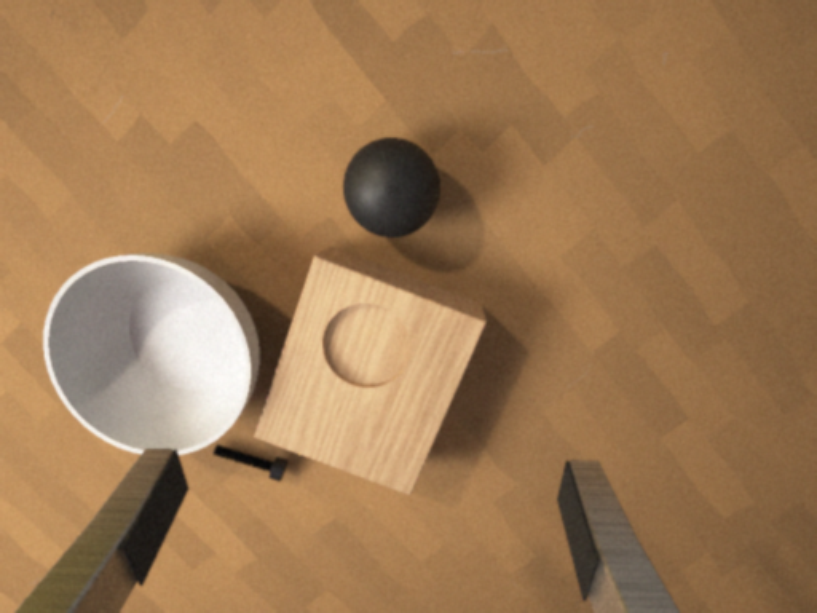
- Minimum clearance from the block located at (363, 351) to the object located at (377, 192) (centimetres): 1.5
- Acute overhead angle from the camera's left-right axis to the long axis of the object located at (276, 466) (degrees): 17
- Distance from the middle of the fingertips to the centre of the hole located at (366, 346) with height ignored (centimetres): 1.7
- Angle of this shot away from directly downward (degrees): 15
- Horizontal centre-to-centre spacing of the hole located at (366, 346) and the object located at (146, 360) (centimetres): 9.0
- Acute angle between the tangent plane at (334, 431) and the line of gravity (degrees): 90
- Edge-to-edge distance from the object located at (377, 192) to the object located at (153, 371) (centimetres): 5.9
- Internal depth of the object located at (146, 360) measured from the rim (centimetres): 3.3
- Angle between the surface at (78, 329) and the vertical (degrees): 18
